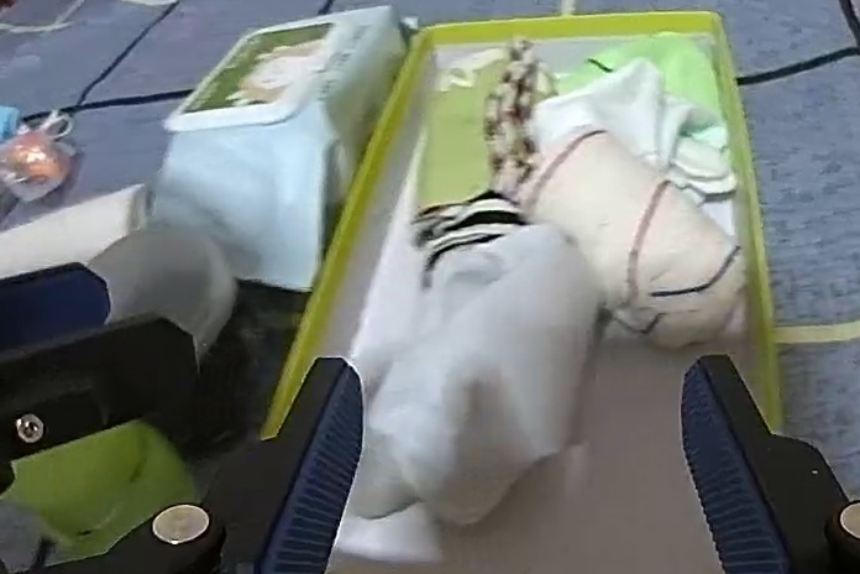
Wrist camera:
**Question:** For grasp planning: is the width of the white sock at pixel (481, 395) less than 10 cm? Return a boolean.
**Answer:** true

**Question:** With the white sock as the reference, is the green-rimmed box at pixel (597, 539) down or up on screen?
**Answer:** down

